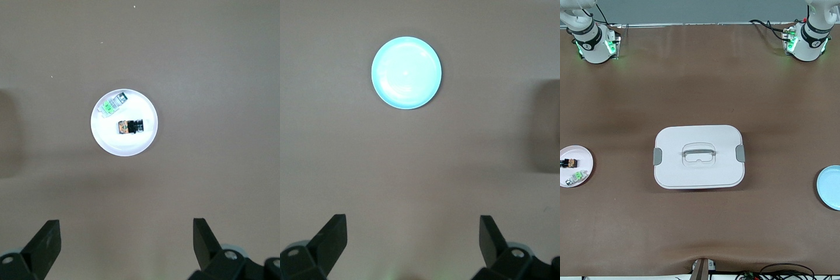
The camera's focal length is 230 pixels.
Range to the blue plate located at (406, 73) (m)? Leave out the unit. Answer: 0.609
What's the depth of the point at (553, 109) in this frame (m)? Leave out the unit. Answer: 0.599
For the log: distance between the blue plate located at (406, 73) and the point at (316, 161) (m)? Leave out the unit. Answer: 0.364
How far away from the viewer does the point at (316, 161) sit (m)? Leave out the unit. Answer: 0.666
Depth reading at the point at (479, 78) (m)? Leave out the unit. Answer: 0.602
